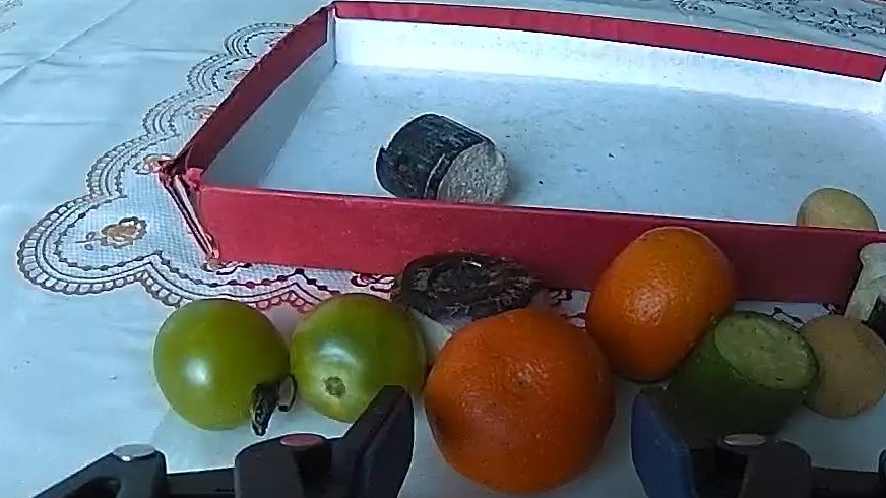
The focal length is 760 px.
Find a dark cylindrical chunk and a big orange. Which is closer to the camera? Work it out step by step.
Dark cylindrical chunk: at (437, 157), depth: about 24.7 cm
Big orange: at (521, 390), depth: about 15.4 cm
Compare the depths: 15.4 < 24.7
Answer: big orange
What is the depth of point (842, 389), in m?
0.19
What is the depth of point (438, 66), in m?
0.39
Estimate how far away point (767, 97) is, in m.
0.40
